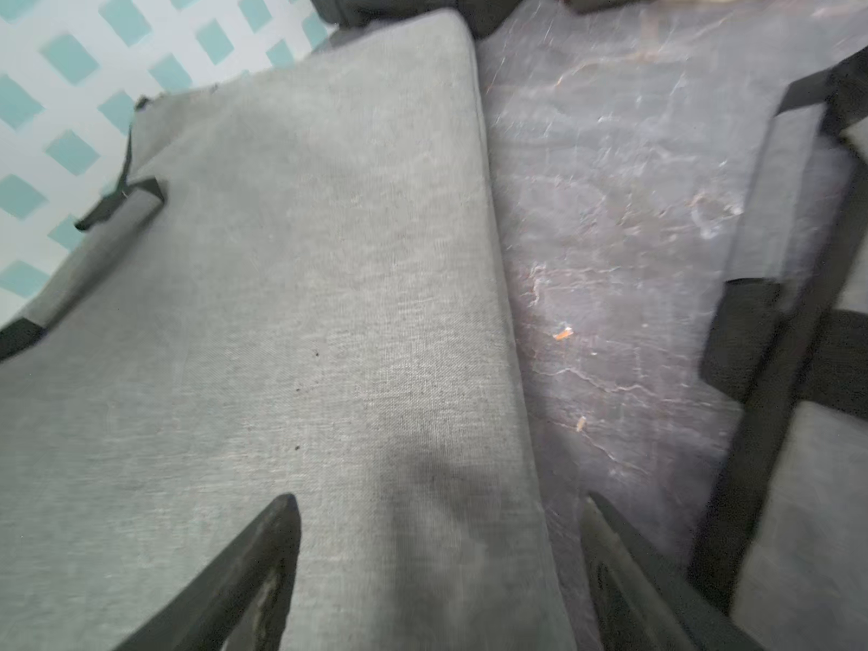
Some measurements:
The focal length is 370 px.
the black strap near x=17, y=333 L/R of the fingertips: left
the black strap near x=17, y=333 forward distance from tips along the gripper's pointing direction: 12.2 centimetres
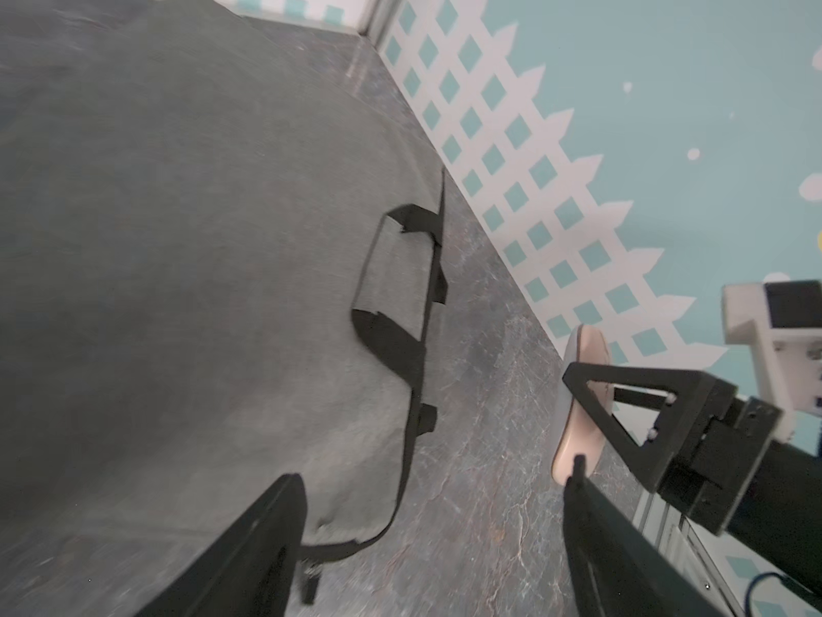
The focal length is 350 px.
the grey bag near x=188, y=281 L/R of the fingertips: left
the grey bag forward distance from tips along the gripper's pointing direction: 14.2 centimetres
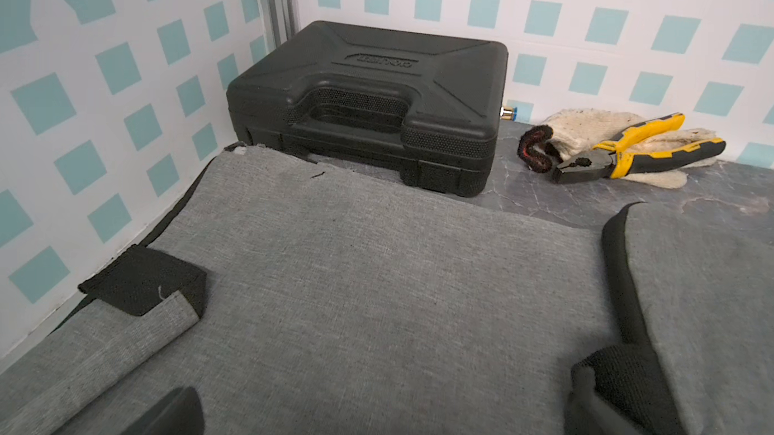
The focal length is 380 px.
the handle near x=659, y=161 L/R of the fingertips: right
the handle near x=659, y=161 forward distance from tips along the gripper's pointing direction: 24.7 centimetres
